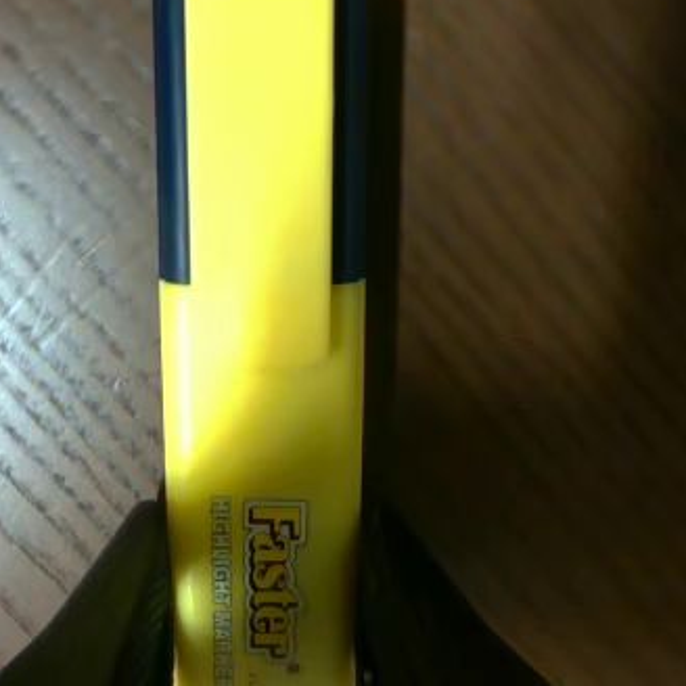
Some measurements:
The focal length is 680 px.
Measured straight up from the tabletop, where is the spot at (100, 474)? 0.0 centimeters.
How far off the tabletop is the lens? 9.0 centimeters.
